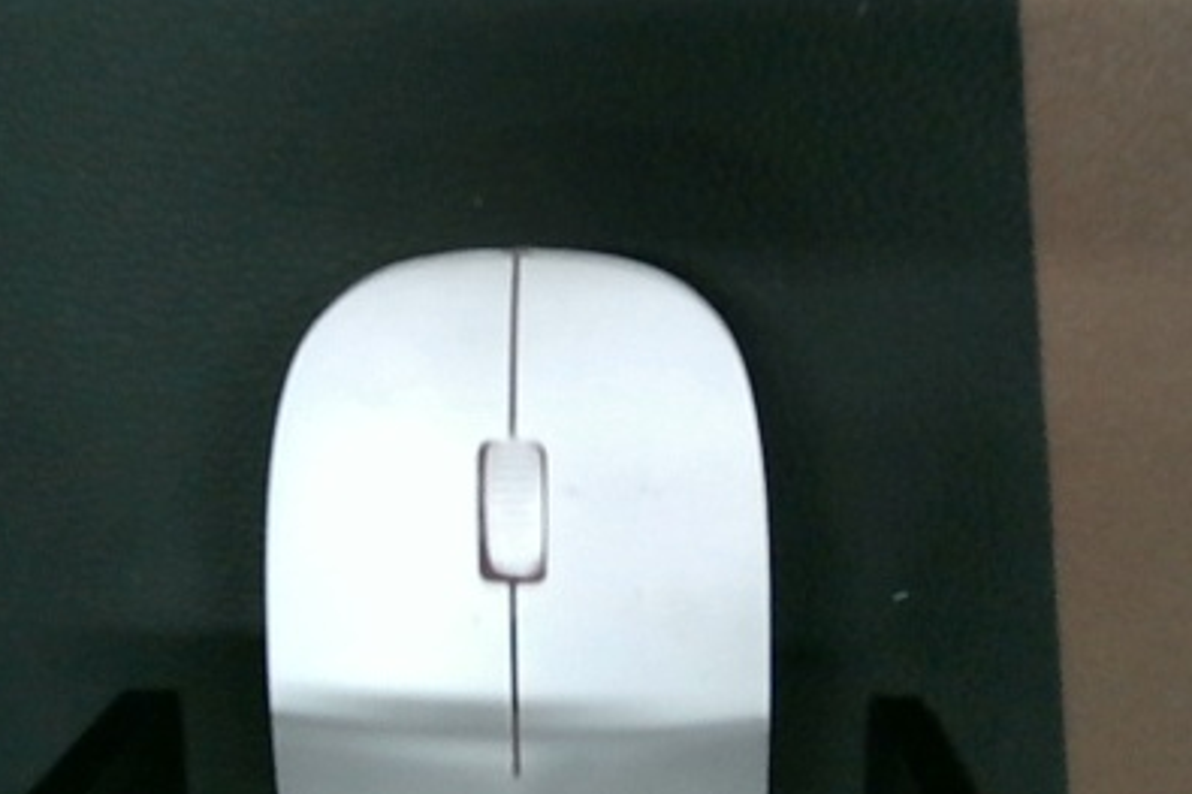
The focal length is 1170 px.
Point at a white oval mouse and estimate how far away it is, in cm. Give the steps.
Location: (517, 526)
Edge pixels: (267, 641), (768, 641)
Size in the image = 768 - 267 = 501 px
Physical size ≈ 5.8 cm
Depth = focal length × physical size / size in the image = 1170 × 5.8 / 501 = 13.5 cm
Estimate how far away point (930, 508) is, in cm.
15.1
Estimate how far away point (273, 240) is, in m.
0.145
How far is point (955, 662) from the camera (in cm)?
15.5
